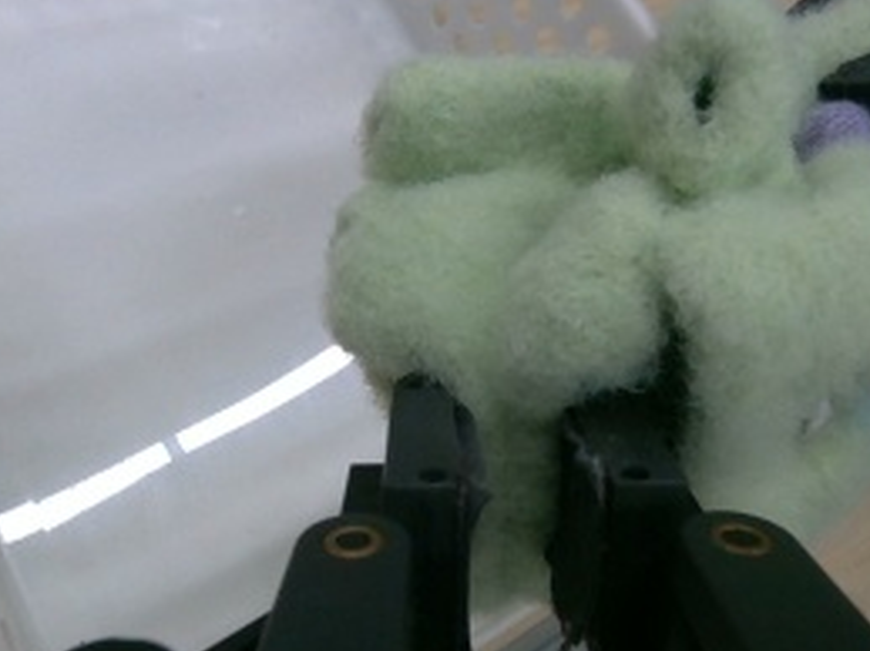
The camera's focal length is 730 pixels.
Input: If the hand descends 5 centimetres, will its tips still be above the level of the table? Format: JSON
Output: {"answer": true}
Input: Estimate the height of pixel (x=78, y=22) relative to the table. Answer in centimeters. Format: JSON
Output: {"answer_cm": 0.0}
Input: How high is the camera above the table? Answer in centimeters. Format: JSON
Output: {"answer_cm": 20.3}
